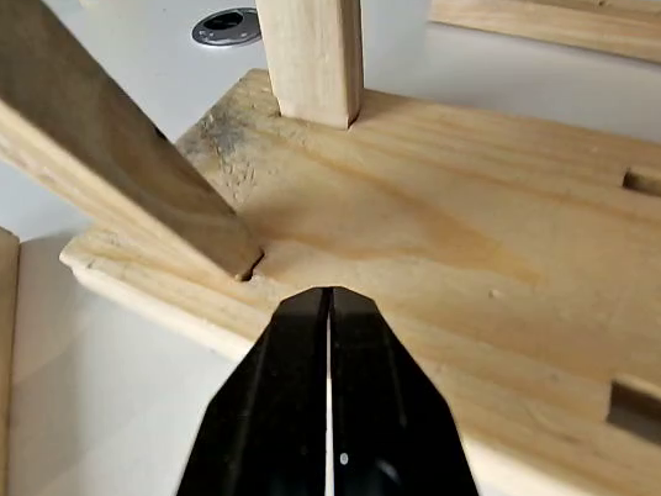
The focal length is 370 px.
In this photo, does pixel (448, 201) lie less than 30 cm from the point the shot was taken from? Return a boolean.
true

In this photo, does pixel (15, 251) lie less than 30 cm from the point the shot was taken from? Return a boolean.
true

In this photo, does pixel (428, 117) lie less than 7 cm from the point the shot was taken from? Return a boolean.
false

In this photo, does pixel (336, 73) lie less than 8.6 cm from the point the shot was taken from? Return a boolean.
false

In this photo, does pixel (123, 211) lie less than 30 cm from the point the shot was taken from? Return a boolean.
true

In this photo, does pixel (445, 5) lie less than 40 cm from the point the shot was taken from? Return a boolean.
true

